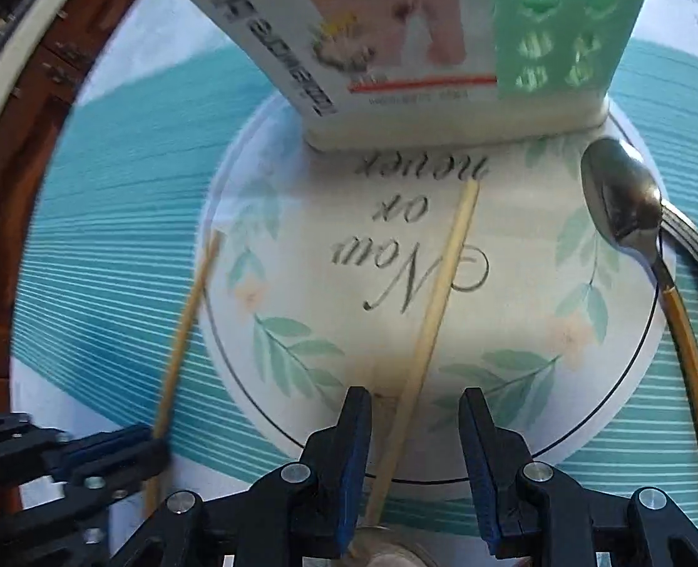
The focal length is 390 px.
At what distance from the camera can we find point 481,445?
86 mm

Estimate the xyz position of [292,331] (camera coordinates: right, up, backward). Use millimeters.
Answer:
(-22, -19, -150)

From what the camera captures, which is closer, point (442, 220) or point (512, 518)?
point (512, 518)

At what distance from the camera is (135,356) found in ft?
0.595

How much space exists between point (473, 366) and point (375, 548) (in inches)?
2.97

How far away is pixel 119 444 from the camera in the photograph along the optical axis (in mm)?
140

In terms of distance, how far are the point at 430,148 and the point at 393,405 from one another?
0.326 feet

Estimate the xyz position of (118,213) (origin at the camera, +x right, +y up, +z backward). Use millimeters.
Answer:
(-147, 45, -208)

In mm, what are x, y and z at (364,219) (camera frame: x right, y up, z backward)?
(6, 24, -147)

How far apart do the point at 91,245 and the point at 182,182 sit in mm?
90

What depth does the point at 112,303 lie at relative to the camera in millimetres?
195

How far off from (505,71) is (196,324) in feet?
0.527

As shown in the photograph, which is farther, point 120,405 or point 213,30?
point 213,30

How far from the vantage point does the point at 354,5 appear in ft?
0.271

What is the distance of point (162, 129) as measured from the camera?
0.208m

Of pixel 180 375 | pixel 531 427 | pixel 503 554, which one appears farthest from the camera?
pixel 180 375

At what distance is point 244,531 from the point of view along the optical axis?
6.2 cm

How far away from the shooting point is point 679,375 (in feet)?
0.322

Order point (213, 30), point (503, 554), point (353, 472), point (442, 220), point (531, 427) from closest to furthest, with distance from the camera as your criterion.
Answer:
1. point (503, 554)
2. point (353, 472)
3. point (531, 427)
4. point (442, 220)
5. point (213, 30)

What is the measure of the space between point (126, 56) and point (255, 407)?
1.086 feet

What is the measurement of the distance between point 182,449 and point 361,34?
0.601 feet

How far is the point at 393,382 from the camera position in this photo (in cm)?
13.3

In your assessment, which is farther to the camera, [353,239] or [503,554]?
[353,239]
